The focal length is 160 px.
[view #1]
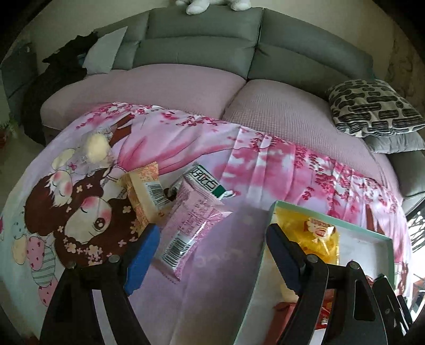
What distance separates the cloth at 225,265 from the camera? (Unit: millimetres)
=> approximately 168 mm
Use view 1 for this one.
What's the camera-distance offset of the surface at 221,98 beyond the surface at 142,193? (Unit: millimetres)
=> approximately 321 mm
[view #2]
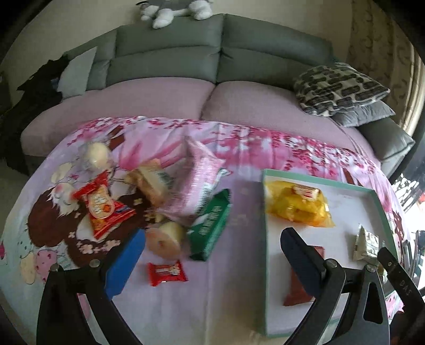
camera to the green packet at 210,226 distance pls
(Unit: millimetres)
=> approximately 168 mm
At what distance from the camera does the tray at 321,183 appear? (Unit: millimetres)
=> approximately 245 mm
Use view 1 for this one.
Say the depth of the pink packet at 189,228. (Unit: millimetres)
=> approximately 147 mm
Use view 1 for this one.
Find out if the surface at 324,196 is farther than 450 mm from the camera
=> no
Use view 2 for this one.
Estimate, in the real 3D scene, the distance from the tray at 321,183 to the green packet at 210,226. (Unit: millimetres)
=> approximately 217 mm
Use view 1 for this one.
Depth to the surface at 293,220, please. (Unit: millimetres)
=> approximately 167 mm
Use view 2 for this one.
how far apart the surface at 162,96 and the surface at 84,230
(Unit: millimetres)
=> approximately 534 mm
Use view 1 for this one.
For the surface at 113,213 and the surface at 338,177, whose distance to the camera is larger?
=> the surface at 338,177
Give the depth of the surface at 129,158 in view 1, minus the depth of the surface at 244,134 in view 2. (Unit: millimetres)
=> -110 mm
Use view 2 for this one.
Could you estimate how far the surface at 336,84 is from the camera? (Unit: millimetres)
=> approximately 391 mm
